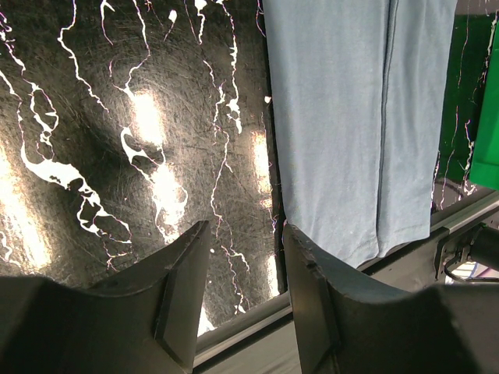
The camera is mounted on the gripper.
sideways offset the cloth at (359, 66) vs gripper right by 0.100 metres
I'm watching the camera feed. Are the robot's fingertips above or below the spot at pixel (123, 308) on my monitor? above
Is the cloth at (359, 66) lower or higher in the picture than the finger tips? higher
